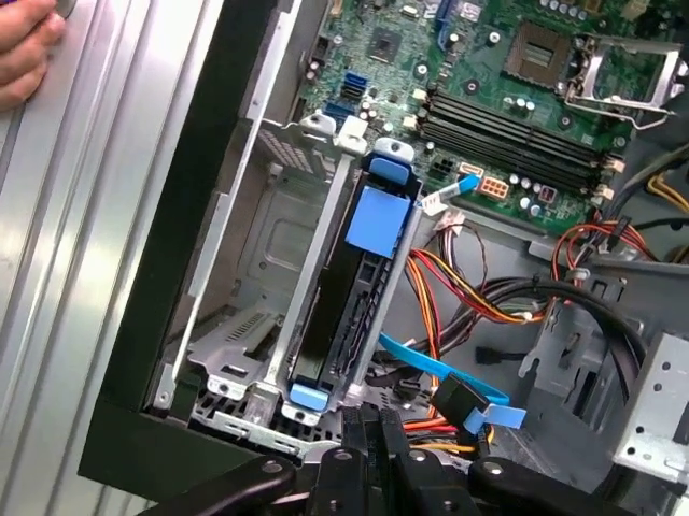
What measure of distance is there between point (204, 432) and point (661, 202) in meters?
0.36

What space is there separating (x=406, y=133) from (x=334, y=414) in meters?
0.21

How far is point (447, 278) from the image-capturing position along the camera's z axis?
0.27 metres

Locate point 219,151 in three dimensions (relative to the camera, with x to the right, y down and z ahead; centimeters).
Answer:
(-4.9, -4.4, 16.6)

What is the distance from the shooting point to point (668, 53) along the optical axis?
0.955ft

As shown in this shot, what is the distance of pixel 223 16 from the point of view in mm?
161

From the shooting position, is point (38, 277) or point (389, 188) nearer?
point (389, 188)

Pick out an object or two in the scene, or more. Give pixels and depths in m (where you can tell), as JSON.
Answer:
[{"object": "disk", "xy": [342, 311], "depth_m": 0.190}, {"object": "metal drive cage", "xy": [265, 246], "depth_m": 0.337}, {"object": "blue data cable", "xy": [426, 363]}]

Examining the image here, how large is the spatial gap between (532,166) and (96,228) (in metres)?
0.34

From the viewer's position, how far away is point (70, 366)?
0.35 metres

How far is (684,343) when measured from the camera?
0.589 ft

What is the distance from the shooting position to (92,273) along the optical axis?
346 millimetres

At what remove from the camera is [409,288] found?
1.105 ft

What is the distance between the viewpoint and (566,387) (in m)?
0.28

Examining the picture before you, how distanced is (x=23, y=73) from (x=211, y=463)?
32.5cm

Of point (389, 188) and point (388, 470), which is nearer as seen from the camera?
point (388, 470)

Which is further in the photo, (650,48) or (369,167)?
(650,48)

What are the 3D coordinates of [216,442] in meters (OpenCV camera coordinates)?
(-0.053, 0.074, 0.174)
